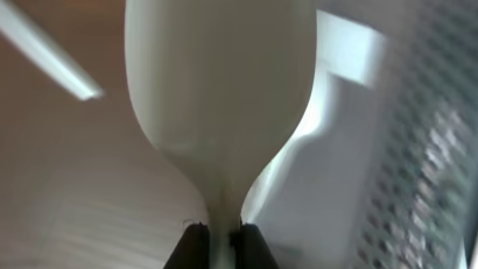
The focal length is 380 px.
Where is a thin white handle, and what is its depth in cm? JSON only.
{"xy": [23, 34], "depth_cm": 26.3}
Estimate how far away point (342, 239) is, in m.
0.298
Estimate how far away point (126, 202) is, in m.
0.274
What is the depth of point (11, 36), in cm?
26.2
